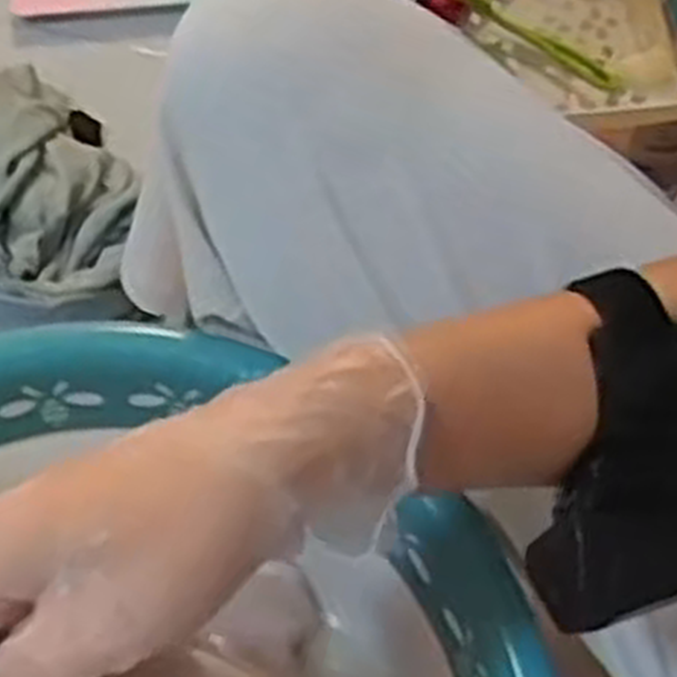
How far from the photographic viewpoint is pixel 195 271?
52.4 centimetres

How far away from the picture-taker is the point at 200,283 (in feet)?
1.725

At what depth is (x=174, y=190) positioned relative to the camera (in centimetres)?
50.6

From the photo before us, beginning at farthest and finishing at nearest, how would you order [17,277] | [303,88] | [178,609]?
[17,277]
[303,88]
[178,609]

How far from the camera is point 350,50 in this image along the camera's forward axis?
1.485 ft

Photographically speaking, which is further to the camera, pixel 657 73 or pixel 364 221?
pixel 657 73

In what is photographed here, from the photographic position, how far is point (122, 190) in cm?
92.9

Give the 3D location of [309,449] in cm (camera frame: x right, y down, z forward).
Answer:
(-0.7, 2.8, 32.0)

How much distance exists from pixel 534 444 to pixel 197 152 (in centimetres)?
20.0

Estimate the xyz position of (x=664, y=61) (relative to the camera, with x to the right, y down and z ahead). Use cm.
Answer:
(20.2, -17.2, 73.2)

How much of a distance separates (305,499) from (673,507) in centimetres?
11.7

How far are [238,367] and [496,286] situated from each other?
0.131 meters

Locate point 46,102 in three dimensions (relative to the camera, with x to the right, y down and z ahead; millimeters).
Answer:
(-235, -190, 968)

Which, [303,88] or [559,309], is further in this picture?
[303,88]

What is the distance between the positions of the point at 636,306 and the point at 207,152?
0.643 feet

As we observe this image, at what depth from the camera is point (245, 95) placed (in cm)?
44.6

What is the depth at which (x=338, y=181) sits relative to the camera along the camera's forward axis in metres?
0.441

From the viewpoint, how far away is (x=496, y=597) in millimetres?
508

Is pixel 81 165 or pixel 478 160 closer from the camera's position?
pixel 478 160

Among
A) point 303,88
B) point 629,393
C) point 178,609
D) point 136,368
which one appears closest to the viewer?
point 178,609

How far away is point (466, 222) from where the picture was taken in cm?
45.0

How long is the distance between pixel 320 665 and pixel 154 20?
26.43 inches

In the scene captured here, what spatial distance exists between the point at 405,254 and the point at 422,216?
0.016m
